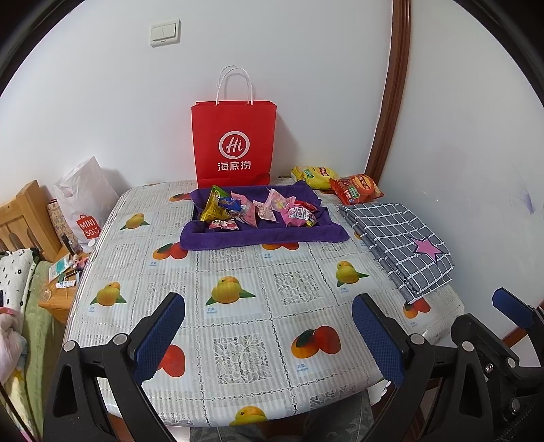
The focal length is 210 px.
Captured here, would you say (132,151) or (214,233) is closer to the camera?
(214,233)

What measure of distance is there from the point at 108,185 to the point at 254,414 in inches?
29.41

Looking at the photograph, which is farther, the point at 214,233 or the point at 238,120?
the point at 238,120

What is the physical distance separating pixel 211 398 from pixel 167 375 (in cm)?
7.3

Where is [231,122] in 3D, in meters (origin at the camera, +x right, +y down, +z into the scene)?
(-0.097, -0.299, 0.486)

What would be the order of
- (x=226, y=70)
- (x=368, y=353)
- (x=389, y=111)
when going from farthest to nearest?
(x=389, y=111) → (x=226, y=70) → (x=368, y=353)

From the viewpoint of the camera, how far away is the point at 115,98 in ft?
1.344

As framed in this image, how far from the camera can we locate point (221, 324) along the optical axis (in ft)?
1.015

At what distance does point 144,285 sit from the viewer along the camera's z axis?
34.6 centimetres

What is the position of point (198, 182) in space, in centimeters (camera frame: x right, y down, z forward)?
(-21.1, -16.3, 59.2)

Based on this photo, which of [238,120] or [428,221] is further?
[428,221]

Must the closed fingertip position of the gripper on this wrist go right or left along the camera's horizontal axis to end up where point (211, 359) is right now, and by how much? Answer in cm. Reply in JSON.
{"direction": "left", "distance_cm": 8.4}

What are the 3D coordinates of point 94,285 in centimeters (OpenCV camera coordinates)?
(-36.7, 10.2, 31.9)

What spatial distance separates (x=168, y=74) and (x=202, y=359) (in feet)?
2.318

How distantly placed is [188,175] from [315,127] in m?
0.480

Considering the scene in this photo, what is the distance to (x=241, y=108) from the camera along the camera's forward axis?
46.6 cm

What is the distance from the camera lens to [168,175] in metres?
0.657

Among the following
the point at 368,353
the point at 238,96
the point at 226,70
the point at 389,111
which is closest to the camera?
the point at 368,353

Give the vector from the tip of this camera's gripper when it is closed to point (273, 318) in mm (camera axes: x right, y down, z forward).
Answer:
(9, 100, 196)

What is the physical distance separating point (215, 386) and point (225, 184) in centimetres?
53.3

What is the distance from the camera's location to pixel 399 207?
603 mm

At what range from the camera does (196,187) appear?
65.1 cm

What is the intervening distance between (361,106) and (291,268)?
66.2cm

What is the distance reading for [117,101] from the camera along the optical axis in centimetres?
42.1

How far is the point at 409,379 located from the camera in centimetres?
4.4

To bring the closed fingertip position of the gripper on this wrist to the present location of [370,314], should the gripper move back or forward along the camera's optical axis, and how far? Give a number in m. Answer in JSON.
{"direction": "back", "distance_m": 0.042}

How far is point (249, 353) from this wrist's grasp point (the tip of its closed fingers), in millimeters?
204
